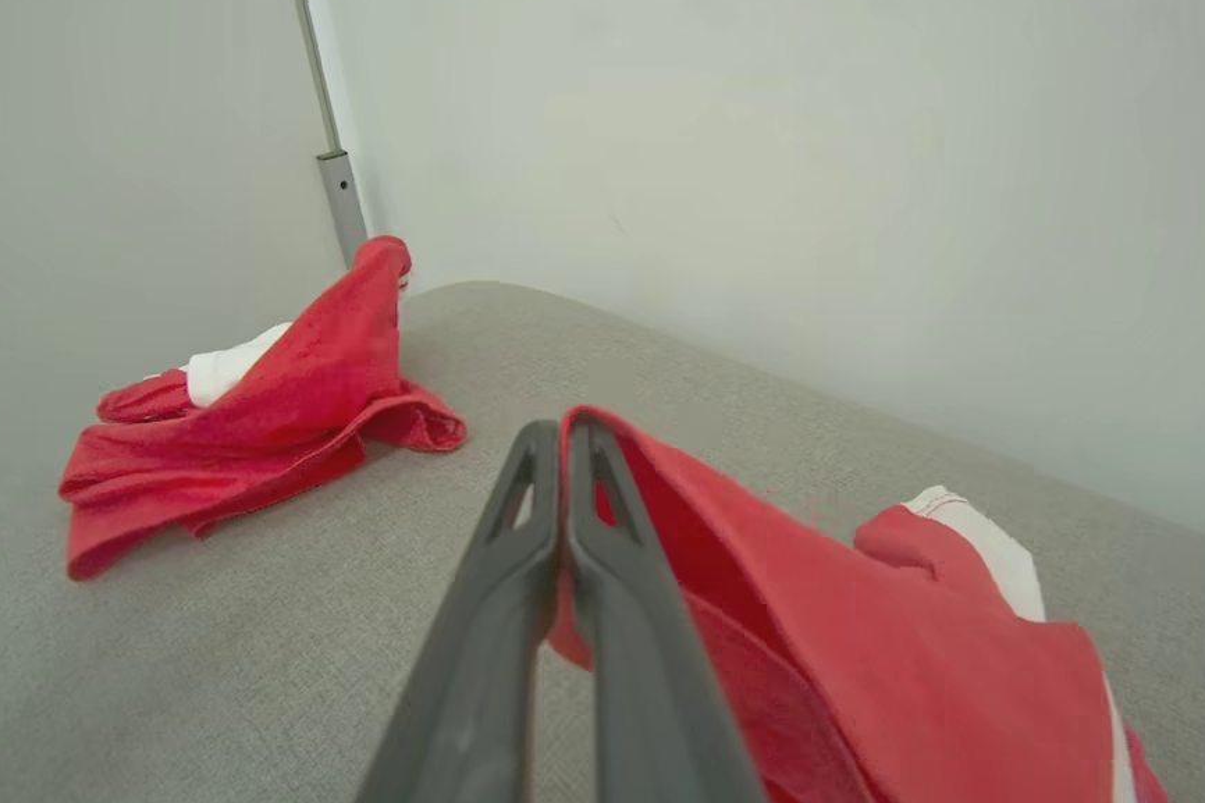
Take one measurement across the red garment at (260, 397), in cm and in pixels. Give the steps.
Real span ≈ 19.2 cm
Endpoints: (67, 466), (398, 349)
Apparent span = √((398 - 67)² + (466 - 349)²) = 351 px
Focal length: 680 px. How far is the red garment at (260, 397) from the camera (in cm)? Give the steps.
Distance = focal length × real span / apparent span = 680 × 19.2 / 351 = 37.2 cm
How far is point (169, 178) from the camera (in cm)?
84.5
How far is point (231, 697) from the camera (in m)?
0.26
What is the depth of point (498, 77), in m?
0.74
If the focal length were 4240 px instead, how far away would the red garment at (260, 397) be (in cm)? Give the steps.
Distance = focal length × real span / apparent span = 4240 × 19.2 / 351 = 231.9 cm
